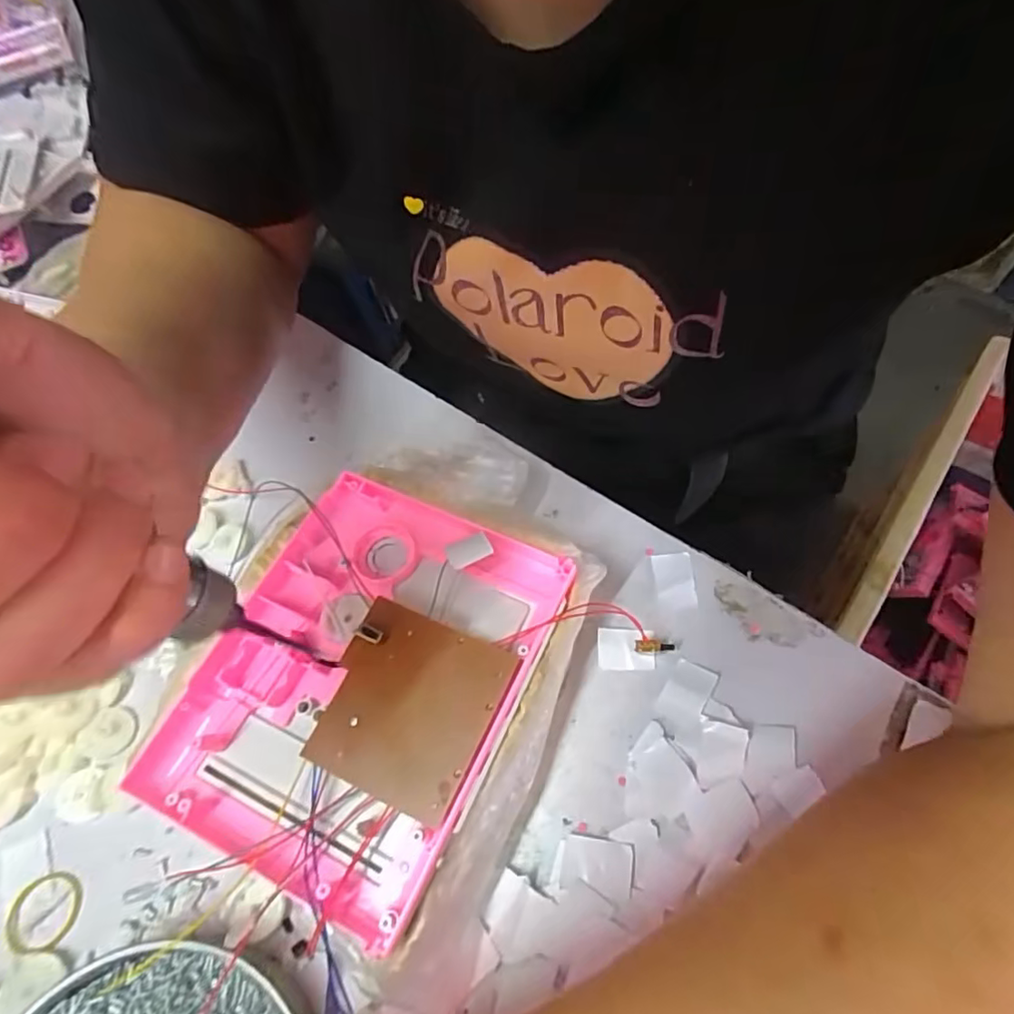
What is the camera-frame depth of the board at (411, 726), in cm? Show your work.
Opposite edges: (449, 625), (367, 792)
Actual span across the view ≈ 8.0 cm
Apparent span = √((449 - 367)² + (792 - 625)²) = 186 px
Focal length ≈ 580 px
Distance from the camera = focal length × actual span / apparent span = 580 × 8.0 / 186 = 24.9 cm
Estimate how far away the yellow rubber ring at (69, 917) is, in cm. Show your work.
Opposite edges: (70, 872), (15, 954)
Actual span across the view ≈ 4.3 cm
Apparent span = √((70 - 15)² + (954 - 872)²) = 99 px
Distance from the camera = focal length × actual span / apparent span = 580 × 4.3 / 99 = 25.2 cm
